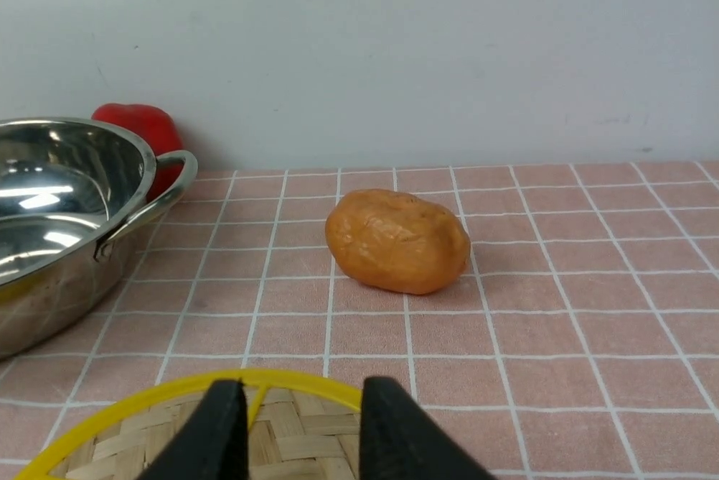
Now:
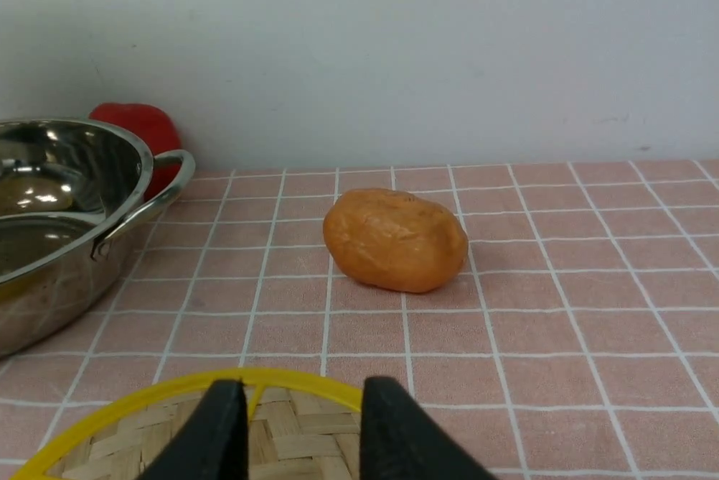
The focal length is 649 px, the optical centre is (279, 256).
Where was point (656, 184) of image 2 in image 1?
[657, 185]
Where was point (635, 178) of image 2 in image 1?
[637, 179]
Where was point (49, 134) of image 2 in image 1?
[52, 135]
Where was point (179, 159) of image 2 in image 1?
[181, 159]
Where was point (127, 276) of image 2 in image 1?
[129, 276]
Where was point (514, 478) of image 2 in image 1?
[516, 479]
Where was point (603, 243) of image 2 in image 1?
[605, 244]
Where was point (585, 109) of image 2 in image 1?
[587, 111]
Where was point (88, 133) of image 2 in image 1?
[91, 133]
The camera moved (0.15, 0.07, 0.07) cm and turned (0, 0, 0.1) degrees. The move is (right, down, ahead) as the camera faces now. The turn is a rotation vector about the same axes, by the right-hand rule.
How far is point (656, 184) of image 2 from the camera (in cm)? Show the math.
In image 1: (657, 185)
Lens distortion: small
Corrected for the turn = (657, 185) rotated by (0, 0, -0.1) degrees = (657, 184)
Shift in x = 657 - 656 = 1 px, too small to triangulate
Estimated depth ≈ 46.4 cm
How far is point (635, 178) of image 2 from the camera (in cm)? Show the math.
In image 1: (637, 179)
Lens distortion: small
Corrected for the turn = (637, 179) rotated by (0, 0, -0.1) degrees = (637, 178)
Shift in x = 637 - 635 = 2 px, too small to triangulate
Estimated depth ≈ 47.7 cm
